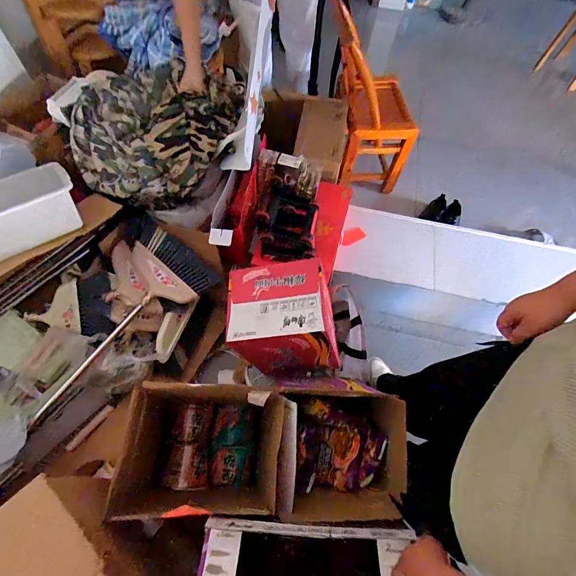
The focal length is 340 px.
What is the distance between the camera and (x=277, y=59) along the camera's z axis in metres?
1.503

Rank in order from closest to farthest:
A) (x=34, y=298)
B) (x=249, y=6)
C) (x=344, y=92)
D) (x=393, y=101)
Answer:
(x=34, y=298), (x=249, y=6), (x=344, y=92), (x=393, y=101)

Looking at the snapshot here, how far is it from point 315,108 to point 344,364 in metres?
0.986

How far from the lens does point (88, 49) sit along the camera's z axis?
3.550ft

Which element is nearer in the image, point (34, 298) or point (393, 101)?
point (34, 298)

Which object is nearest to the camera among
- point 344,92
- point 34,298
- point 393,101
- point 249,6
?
point 34,298

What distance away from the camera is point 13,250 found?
32.89 inches

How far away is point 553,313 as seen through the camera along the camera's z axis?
0.485 meters

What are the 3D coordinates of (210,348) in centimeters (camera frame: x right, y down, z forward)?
(-26.7, 20.8, 116.9)

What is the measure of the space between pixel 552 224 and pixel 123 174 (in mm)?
2083

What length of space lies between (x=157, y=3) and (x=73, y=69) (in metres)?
0.355

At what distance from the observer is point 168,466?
2.951 ft

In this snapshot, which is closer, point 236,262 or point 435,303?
point 236,262

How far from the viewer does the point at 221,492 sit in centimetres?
92.8

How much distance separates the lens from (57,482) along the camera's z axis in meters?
0.531

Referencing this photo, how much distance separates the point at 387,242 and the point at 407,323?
0.344 meters

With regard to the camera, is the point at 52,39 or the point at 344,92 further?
the point at 344,92

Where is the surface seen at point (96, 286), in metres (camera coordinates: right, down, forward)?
(-0.577, -0.004, 1.021)

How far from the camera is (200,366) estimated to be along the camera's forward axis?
1166 mm

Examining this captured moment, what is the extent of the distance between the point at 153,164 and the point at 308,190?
47.1 cm

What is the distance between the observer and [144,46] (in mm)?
1035

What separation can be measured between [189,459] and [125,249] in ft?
2.152

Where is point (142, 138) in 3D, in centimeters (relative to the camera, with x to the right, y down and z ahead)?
(-40.7, -41.9, 94.8)
